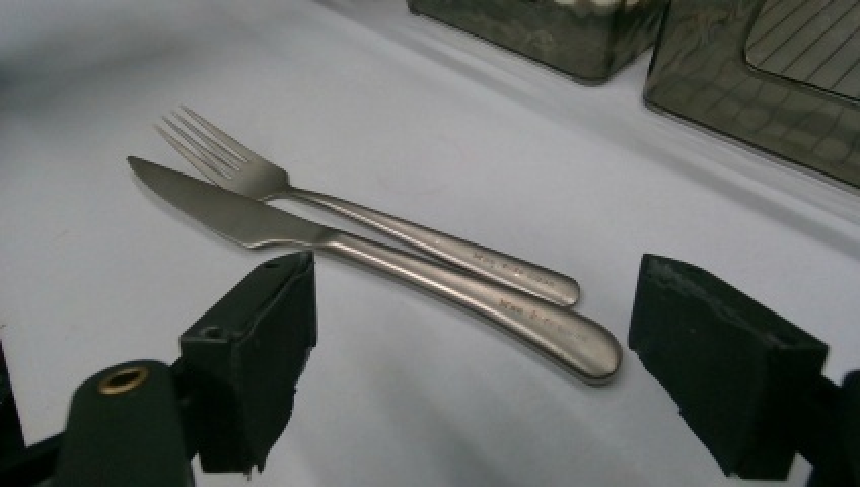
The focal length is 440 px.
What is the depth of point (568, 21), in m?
0.204
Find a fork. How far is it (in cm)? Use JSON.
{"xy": [228, 163], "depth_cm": 20.9}
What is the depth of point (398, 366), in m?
0.138
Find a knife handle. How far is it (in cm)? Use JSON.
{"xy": [570, 339], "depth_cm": 13.3}
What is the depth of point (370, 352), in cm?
14.2
